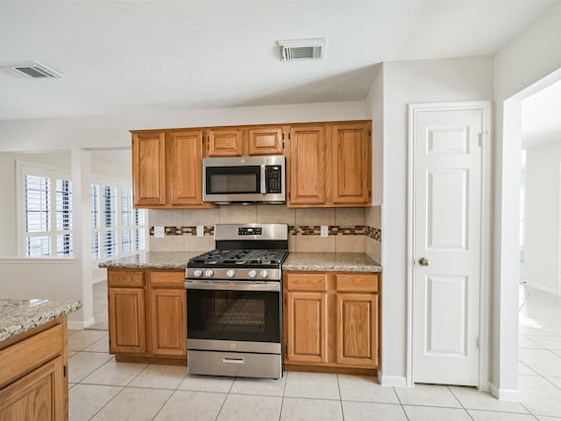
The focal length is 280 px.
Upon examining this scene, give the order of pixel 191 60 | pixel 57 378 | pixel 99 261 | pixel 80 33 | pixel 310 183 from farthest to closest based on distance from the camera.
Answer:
pixel 99 261 > pixel 310 183 > pixel 191 60 > pixel 80 33 > pixel 57 378

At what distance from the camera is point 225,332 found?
2.34m

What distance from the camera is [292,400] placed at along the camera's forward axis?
6.64ft

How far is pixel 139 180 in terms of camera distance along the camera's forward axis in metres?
2.84

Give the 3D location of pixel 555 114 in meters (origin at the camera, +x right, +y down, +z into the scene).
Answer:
(3.32, -1.15, 3.28)

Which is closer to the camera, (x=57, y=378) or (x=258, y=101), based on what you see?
(x=57, y=378)

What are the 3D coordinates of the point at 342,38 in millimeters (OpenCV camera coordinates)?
(420, -1158, 1868)

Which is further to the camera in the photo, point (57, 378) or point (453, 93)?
point (453, 93)

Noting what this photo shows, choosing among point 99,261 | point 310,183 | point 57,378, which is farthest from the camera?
point 99,261

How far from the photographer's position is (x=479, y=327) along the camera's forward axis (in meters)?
2.08

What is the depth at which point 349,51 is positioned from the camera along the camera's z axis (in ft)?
6.63

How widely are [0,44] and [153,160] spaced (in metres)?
1.25

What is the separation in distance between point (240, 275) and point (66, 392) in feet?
4.03

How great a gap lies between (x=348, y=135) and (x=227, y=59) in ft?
3.96

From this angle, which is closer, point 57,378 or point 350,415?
point 57,378

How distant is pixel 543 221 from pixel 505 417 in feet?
14.1

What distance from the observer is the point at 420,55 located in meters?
2.06

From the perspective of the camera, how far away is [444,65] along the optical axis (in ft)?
6.88

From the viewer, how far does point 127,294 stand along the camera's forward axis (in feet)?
8.28

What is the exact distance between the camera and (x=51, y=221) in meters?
4.75

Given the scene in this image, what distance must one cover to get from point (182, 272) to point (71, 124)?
7.90ft

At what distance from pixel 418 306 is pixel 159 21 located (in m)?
2.65

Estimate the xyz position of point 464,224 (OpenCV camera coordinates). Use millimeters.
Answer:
(1399, 104, 2080)
